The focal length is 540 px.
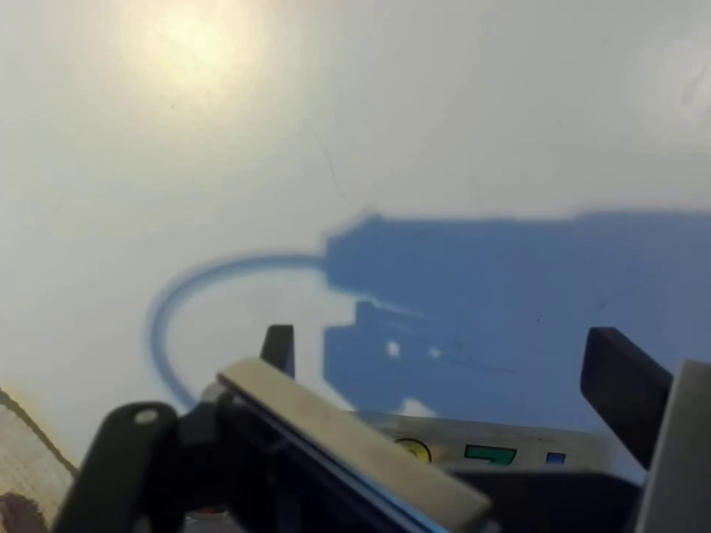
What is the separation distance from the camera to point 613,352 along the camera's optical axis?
0.489 ft

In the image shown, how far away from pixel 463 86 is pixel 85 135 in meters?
0.18

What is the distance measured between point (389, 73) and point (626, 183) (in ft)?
0.42

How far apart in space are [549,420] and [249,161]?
21.4cm

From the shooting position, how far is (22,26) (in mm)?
244

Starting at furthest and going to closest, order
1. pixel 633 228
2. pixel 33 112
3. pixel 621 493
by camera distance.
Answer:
pixel 633 228
pixel 33 112
pixel 621 493

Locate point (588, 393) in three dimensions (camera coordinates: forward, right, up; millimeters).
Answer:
(163, 69, -38)

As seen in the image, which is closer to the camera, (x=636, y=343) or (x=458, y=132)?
(x=458, y=132)

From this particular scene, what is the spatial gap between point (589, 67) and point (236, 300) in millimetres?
205

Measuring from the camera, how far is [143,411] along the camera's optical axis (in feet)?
0.33

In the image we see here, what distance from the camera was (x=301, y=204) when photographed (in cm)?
26.9

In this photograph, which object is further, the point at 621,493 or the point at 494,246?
the point at 494,246

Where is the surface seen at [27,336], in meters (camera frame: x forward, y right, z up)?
(0.279, -0.171, -0.037)

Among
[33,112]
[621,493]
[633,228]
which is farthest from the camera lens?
[633,228]

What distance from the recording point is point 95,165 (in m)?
0.26

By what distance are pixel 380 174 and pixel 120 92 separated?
0.423 ft

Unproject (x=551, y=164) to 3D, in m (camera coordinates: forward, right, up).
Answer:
(0.271, 0.096, 0.050)

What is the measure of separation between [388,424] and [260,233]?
0.411 ft

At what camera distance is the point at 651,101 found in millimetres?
265

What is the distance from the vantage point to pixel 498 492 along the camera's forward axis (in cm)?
8.2

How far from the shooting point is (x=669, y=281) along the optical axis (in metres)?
0.29

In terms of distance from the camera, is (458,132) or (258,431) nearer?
(258,431)

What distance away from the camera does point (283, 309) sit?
0.924ft
